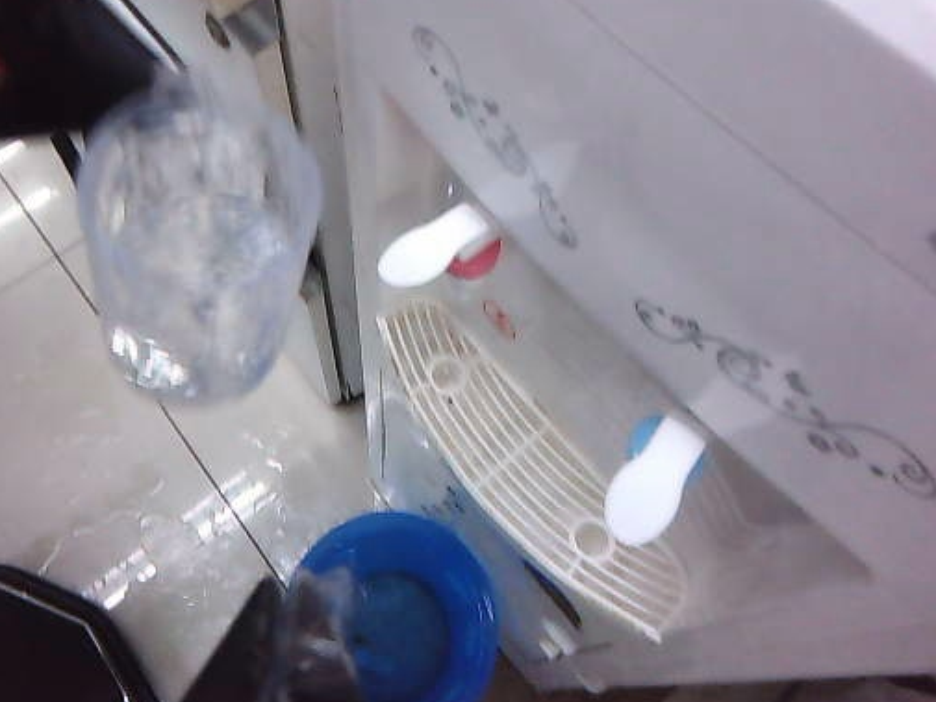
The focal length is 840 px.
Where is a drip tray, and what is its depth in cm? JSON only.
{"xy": [497, 438], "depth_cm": 49.6}
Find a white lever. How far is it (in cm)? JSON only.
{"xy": [645, 491], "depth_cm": 26.5}
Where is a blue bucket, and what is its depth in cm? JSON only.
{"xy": [423, 630], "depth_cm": 89.8}
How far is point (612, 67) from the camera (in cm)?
20.2
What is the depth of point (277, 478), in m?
1.07
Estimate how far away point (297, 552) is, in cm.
102.9
